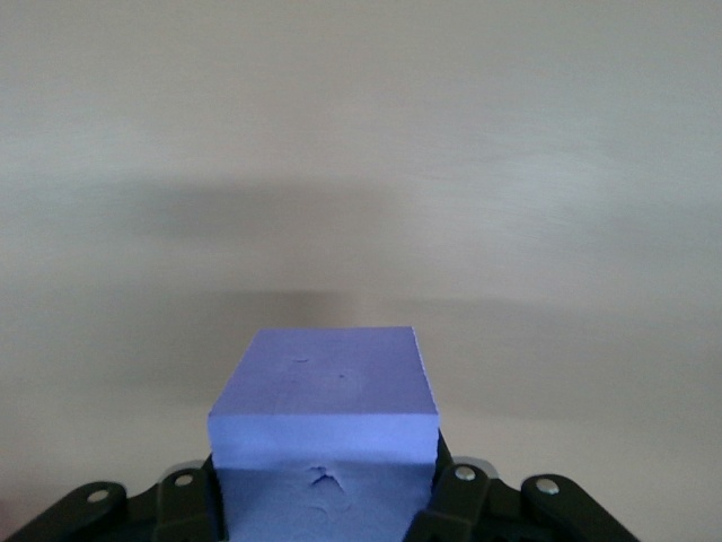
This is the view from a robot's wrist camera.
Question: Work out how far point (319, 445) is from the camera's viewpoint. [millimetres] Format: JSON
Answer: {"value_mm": 113}

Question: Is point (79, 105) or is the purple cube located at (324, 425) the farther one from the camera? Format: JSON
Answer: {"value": "point (79, 105)"}

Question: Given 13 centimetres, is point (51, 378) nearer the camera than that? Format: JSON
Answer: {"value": false}

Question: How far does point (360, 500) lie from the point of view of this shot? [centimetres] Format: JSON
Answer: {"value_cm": 11.6}

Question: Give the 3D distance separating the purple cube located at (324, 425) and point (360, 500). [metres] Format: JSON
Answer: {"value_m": 0.024}

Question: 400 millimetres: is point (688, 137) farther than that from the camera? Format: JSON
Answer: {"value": false}

